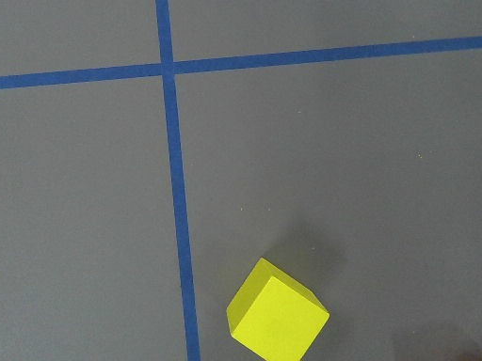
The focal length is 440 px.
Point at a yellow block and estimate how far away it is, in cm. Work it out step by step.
Position in the image: (278, 315)
Edge pixels: (237, 290), (312, 342)
Size in pixels = √((312 - 237)² + (342 - 290)²) = 91 px
Physical size ≈ 6.6 cm
Distance = focal length × physical size / size in pixels = 440 × 6.6 / 91 = 31.9 cm
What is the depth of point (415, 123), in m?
0.35
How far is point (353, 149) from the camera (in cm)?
34.8
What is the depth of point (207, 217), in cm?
34.5
